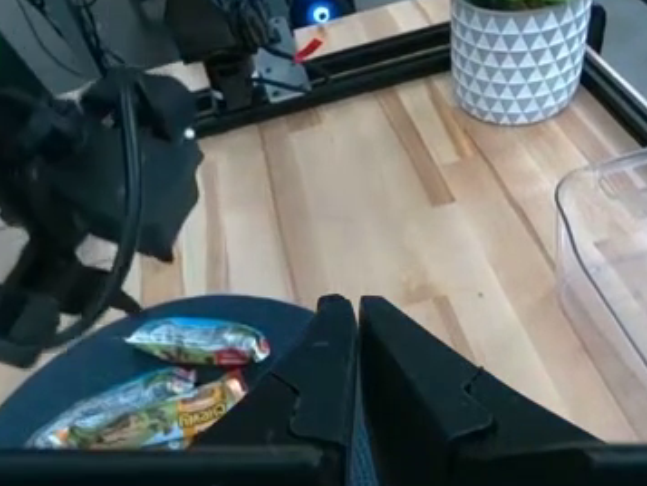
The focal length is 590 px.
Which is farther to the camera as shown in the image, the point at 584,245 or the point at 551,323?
the point at 584,245

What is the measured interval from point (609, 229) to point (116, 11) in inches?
104.35

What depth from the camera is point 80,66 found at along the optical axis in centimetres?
169.5

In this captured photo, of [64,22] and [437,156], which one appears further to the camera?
[64,22]

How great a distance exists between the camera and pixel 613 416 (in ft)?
1.328

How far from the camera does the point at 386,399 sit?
0.084m

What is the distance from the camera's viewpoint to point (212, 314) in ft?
1.680

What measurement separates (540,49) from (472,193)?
145 mm

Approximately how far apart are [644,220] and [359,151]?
0.902ft

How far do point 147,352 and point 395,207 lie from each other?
0.850ft

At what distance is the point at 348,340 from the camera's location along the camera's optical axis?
8.6cm

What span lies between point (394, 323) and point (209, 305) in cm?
44.2

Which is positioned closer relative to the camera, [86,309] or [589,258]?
[86,309]

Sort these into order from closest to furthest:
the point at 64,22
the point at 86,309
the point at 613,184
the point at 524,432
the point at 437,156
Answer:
the point at 524,432, the point at 86,309, the point at 613,184, the point at 437,156, the point at 64,22

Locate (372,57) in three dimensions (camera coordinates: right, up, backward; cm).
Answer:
(5.9, 22.5, -71.1)

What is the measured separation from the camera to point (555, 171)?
0.560 m

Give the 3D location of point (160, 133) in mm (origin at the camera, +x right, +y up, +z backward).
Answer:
(-80, 54, -286)

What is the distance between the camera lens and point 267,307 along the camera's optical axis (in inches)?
19.99

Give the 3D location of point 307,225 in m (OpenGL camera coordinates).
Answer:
(-0.016, 0.017, -0.569)

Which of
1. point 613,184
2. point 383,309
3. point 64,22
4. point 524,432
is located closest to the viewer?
point 524,432

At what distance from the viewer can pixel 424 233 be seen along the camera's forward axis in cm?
53.7

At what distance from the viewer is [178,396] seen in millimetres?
416

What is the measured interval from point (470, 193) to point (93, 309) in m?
0.376
